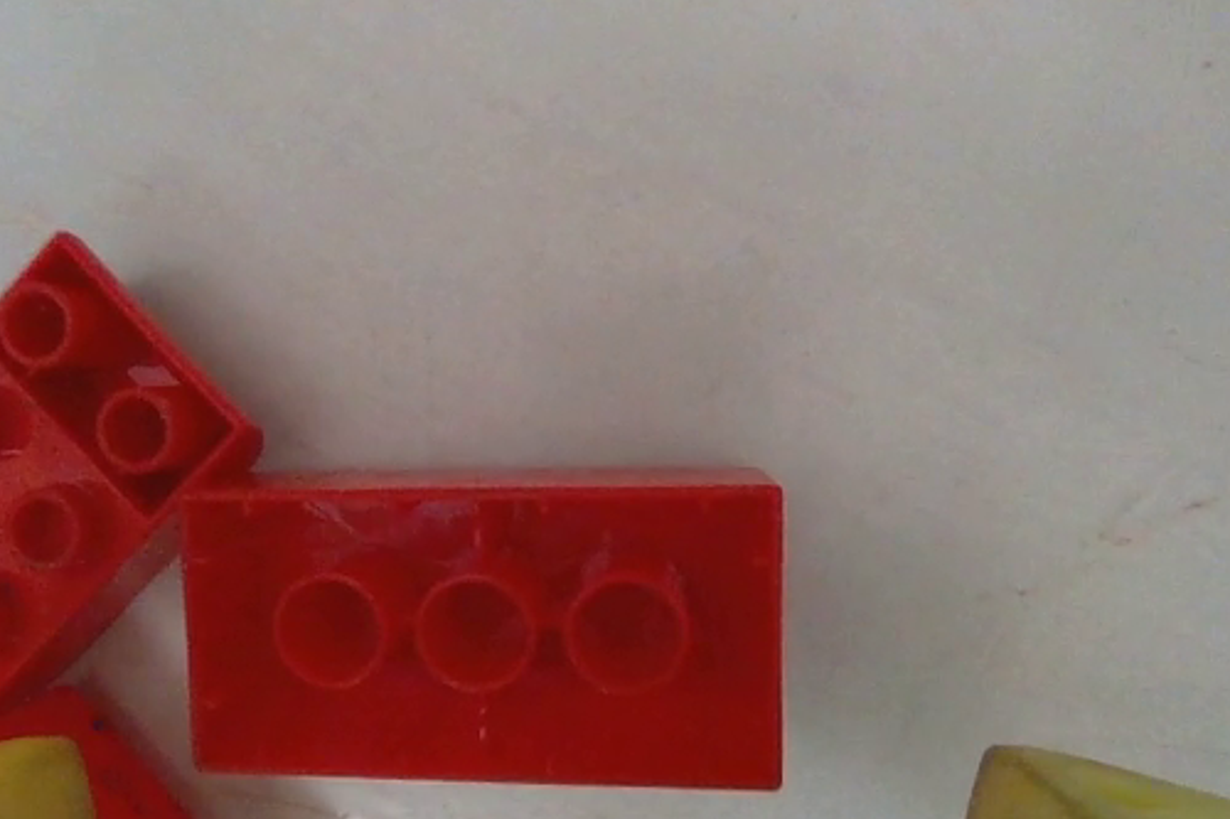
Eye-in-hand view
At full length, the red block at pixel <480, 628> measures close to 6.3 cm.
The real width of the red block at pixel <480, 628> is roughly 3.3 cm.
